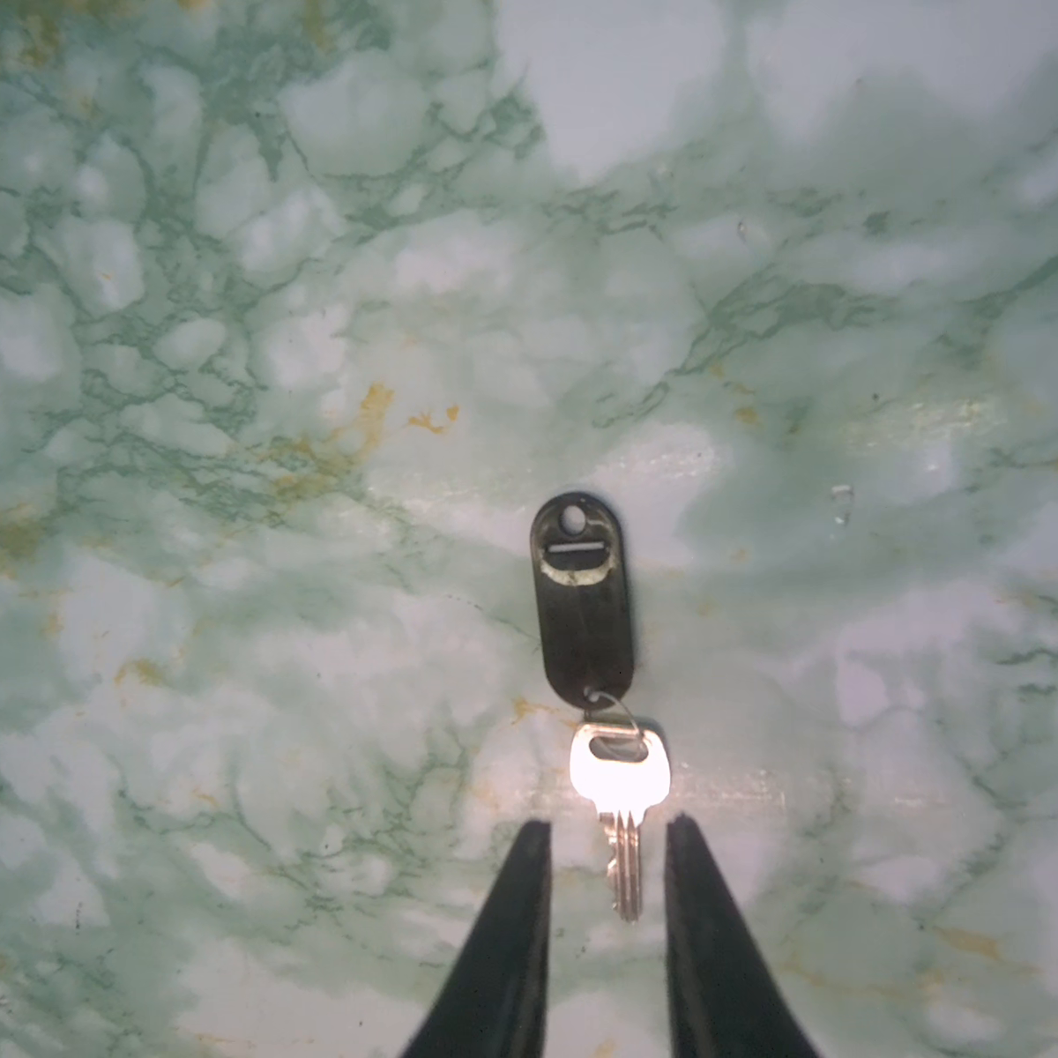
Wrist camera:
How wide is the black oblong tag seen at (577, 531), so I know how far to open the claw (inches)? 0.8 inches
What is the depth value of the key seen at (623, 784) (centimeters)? 14.5 centimeters
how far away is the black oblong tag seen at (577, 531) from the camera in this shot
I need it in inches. 5.3 inches
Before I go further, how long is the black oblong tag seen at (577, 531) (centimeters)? 4.9 centimeters
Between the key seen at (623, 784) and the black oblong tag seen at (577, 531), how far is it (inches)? 2.4 inches
